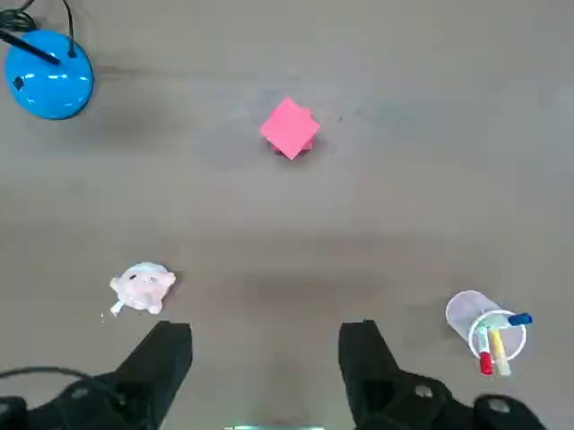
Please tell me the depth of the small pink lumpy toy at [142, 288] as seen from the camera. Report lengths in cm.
57.3 centimetres.
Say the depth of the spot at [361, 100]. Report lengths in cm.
57.7 centimetres.
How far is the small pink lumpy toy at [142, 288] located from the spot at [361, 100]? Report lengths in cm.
48.0 centimetres.
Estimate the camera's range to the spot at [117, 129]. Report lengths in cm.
58.8 centimetres.
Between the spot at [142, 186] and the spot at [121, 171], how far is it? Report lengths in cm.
4.4 centimetres.
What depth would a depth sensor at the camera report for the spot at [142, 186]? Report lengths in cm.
60.1 centimetres.
